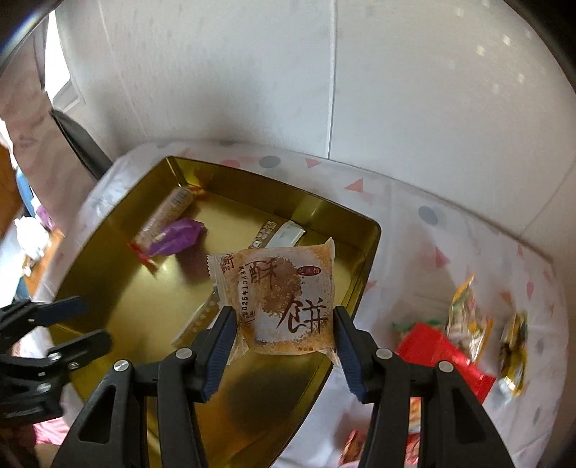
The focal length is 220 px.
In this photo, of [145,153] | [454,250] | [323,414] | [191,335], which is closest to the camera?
[323,414]

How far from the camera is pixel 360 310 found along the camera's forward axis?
17.9 centimetres

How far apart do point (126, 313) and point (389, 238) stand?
289 millimetres

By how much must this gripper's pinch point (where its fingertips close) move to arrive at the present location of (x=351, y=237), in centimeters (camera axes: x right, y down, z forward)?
(6.0, -4.6, 6.6)

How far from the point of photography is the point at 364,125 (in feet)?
0.755

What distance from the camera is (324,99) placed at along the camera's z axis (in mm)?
221

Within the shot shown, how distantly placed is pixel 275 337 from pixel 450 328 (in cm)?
16.5

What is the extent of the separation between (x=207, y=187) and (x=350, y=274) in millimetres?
189

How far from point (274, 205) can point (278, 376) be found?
15.8 cm

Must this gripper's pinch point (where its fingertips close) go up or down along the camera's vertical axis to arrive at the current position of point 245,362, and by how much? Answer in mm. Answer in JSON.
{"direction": "down", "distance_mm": 58}

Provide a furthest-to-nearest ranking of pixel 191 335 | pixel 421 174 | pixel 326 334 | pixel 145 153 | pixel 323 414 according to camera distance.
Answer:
pixel 145 153 > pixel 421 174 > pixel 191 335 > pixel 323 414 > pixel 326 334

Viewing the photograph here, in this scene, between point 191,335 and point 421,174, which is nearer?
point 191,335

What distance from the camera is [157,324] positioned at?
0.594ft

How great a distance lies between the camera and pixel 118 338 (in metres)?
0.170

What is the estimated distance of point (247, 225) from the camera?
230 millimetres

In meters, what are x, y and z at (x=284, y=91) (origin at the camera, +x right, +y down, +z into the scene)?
(0.001, -0.195, 0.228)

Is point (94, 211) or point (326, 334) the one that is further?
point (94, 211)

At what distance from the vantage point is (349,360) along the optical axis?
0.244 ft

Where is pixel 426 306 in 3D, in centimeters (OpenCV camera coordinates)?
(13.5, 5.6, 17.3)

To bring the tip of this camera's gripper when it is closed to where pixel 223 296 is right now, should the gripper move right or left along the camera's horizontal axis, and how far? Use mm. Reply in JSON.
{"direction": "left", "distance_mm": 33}

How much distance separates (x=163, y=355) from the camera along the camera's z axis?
0.536 ft

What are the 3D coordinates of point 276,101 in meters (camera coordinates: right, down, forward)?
(-0.010, -0.189, 0.243)

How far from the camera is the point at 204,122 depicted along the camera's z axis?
0.302m

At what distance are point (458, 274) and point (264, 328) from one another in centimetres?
21.9

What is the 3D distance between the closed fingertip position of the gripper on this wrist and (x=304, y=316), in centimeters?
3.7

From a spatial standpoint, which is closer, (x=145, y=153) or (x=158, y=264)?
(x=158, y=264)
